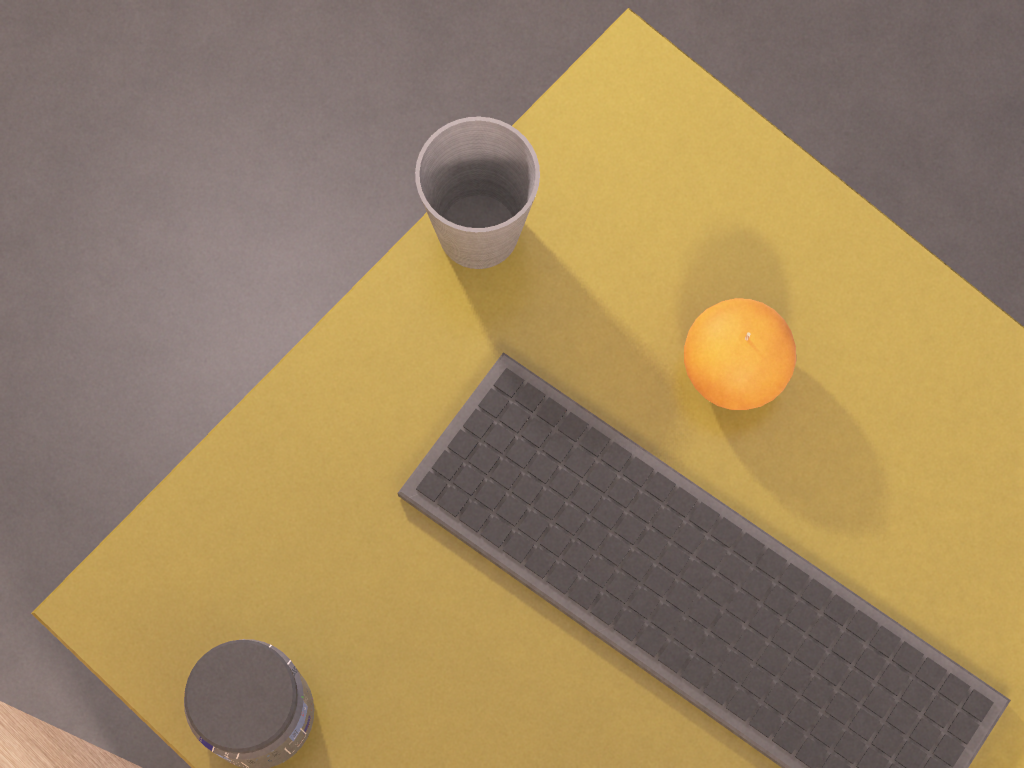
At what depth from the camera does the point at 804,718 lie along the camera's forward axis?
1.276 metres

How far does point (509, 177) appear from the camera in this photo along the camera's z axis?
1353mm

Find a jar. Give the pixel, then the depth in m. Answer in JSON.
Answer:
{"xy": [249, 704], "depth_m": 1.188}

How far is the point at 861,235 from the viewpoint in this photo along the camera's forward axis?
4.577ft

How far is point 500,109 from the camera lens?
2.277m

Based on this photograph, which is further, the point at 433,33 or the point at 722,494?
the point at 433,33

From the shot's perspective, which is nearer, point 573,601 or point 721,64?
point 573,601

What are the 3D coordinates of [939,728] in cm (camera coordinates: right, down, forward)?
(29.5, 23.8, 127.8)

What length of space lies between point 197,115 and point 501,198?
97.7 centimetres

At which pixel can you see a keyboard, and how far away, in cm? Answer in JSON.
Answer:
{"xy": [692, 587], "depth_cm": 130.4}

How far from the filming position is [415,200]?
7.353 feet

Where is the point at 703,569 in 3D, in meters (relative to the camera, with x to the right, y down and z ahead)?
(0.135, 0.131, 1.304)

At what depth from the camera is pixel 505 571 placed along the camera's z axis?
131.5cm

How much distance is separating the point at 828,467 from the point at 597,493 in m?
0.172

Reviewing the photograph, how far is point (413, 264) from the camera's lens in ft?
4.542

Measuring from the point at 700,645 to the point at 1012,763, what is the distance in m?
0.231

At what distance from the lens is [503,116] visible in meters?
2.274

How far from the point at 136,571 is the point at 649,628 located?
0.366 meters
